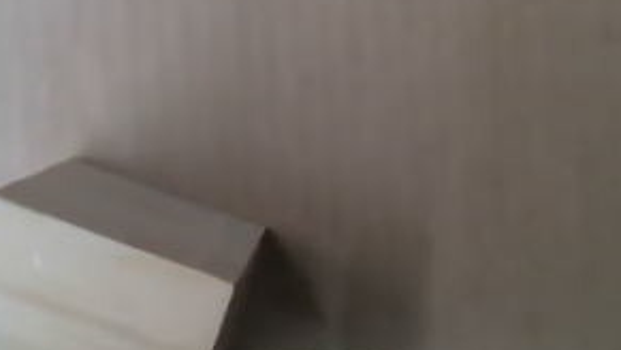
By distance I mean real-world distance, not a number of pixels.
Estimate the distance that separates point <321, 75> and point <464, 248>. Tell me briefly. Somewhere around 2.5 inches.
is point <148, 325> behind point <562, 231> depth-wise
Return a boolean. False
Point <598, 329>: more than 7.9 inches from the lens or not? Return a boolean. True
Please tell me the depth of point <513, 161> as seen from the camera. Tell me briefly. I'd estimate 10.5 inches.
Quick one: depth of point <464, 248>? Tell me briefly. Somewhere near 10.6 inches.
